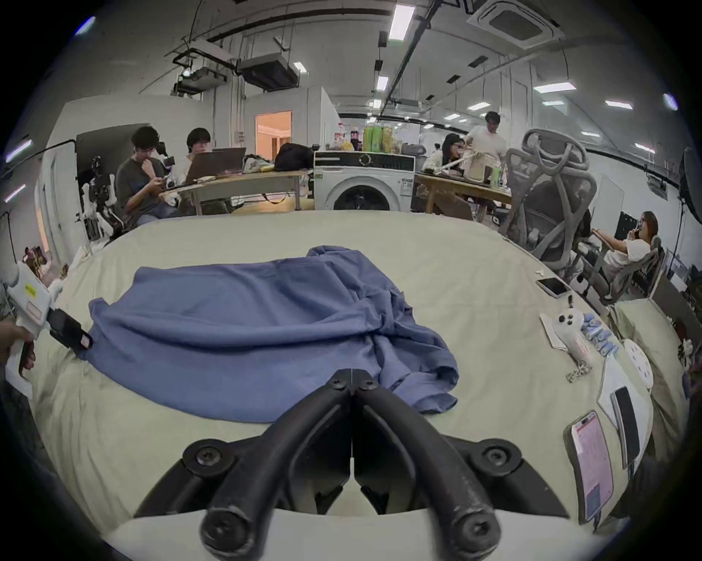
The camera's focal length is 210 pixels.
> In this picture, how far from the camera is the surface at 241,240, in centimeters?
54.6 centimeters
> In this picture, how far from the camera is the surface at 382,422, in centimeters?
6.6 centimeters
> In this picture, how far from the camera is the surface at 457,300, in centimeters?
33.6 centimeters
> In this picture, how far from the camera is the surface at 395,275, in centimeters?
40.0 centimeters
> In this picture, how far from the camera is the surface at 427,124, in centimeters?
599.0 centimeters
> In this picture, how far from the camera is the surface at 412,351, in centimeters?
21.9 centimeters
